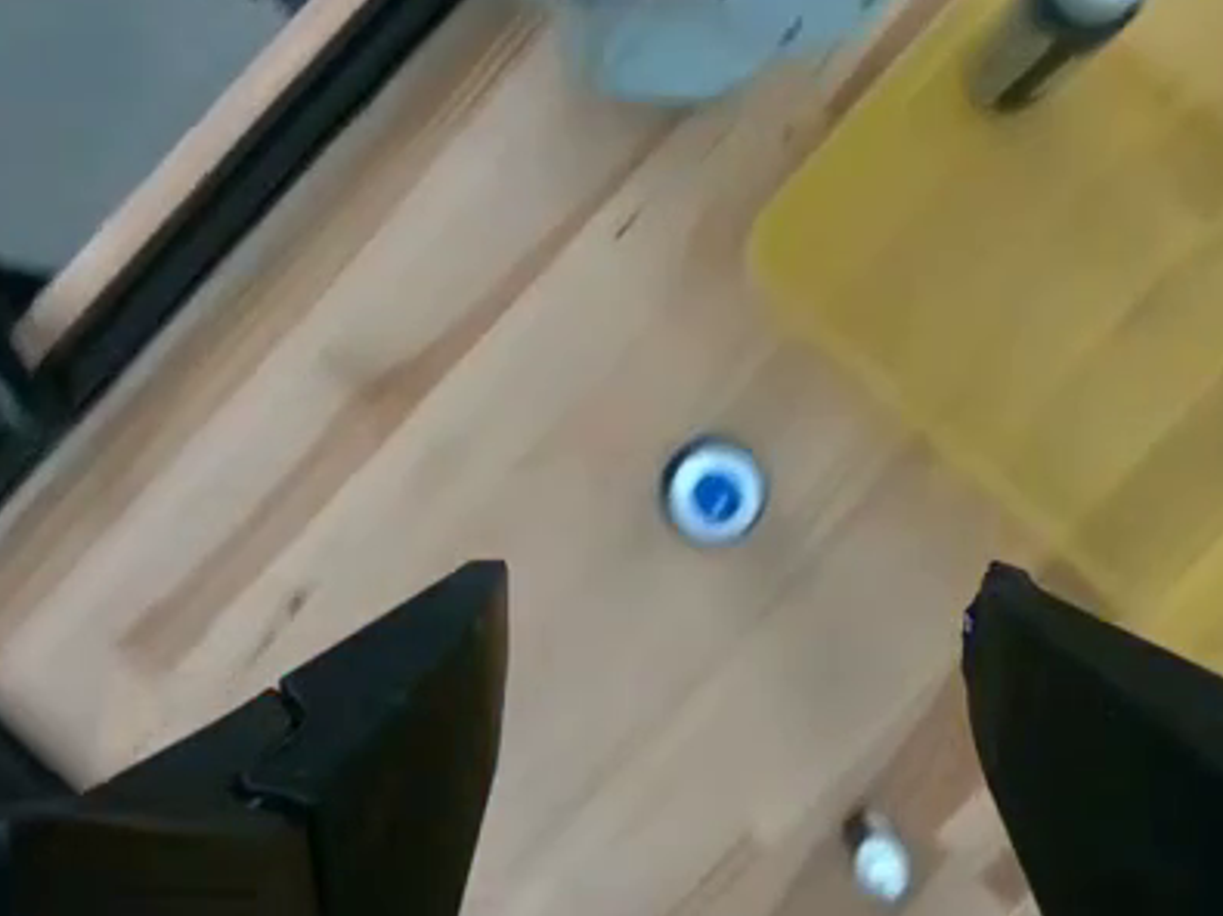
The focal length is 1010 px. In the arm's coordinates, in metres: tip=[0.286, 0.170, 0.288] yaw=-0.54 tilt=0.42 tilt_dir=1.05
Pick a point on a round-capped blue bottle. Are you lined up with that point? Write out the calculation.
Round-capped blue bottle: pixel (716, 487)
Going straight down, the gripper lands at: (697, 545)
Offset right in the picture ~ 0.008 m
Offset up in the picture ~ 0.022 m
Picture right, in the arm's axes = (cos(yaw), sin(yaw)) = (cos(-0.54), sin(-0.54)) = (0.858, -0.514)
Picture up, in the arm's axes = (-sin(yaw), cos(yaw)) = (0.514, 0.858)
Move = offset right * picture right + offset up * picture up = 0.008 * (0.858, -0.514) + 0.022 * (0.514, 0.858) = (0.018, 0.015) m
Goal = tip + move = (0.286, 0.170) + (0.018, 0.015) = (0.304, 0.185) m
Length of the move = sqrt(0.018**2 + 0.015**2) = 0.023 m
Lined up (within 0.02 m)? 0.023 >= 0.02, so no
